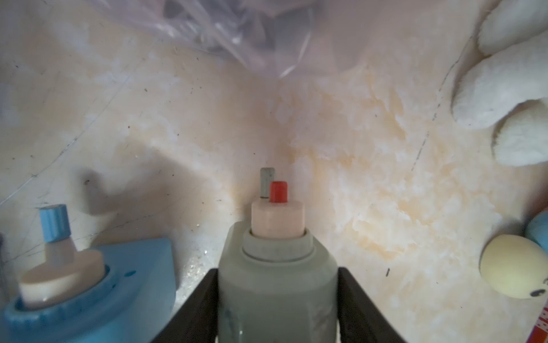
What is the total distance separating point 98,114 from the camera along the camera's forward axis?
133 mm

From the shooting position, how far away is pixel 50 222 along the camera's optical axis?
0.111 metres

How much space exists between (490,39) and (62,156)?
0.379 m

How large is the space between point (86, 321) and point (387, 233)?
0.236 meters

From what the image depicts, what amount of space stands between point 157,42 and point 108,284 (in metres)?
0.143

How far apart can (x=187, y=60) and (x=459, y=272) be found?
371 millimetres

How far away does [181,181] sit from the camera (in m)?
0.151

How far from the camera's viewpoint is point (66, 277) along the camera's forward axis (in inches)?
3.19

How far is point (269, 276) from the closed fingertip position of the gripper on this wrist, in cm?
2.7

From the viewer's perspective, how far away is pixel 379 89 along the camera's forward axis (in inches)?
7.29

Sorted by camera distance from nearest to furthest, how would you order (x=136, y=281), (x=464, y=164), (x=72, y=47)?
(x=136, y=281)
(x=72, y=47)
(x=464, y=164)

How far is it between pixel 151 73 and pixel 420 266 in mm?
321

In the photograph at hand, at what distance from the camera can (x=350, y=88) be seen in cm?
17.8

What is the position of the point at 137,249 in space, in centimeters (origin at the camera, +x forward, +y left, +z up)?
(13.3, 9.6, -5.2)

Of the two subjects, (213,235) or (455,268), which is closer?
(213,235)

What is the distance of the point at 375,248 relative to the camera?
0.677ft

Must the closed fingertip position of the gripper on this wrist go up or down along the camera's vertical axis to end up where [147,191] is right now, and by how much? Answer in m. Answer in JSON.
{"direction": "up", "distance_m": 0.035}

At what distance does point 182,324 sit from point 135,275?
2.42 inches

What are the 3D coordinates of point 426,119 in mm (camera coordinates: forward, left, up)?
(203, -158, 50)

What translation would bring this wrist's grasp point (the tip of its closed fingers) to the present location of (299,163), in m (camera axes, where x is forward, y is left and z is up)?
(0.079, -0.020, 0.055)

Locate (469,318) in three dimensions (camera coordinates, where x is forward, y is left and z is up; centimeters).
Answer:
(26.0, -26.0, -18.8)

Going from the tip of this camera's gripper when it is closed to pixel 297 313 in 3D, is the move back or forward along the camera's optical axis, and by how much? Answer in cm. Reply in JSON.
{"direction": "back", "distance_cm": 2.6}

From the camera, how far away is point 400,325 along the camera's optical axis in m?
0.229

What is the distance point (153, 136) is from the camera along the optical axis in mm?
143

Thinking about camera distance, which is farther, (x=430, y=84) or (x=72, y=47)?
(x=430, y=84)

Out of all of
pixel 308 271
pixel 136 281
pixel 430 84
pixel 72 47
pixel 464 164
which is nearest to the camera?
pixel 308 271
